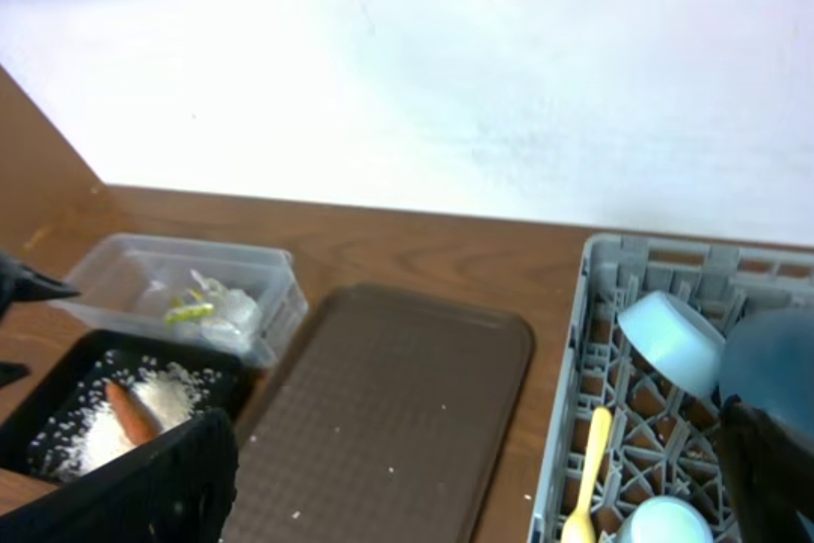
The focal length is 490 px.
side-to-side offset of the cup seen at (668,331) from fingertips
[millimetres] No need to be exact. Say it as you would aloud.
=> Right: one hundred eighty-six millimetres.
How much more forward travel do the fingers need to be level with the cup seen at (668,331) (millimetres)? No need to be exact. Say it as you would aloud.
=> Three hundred twenty-one millimetres.
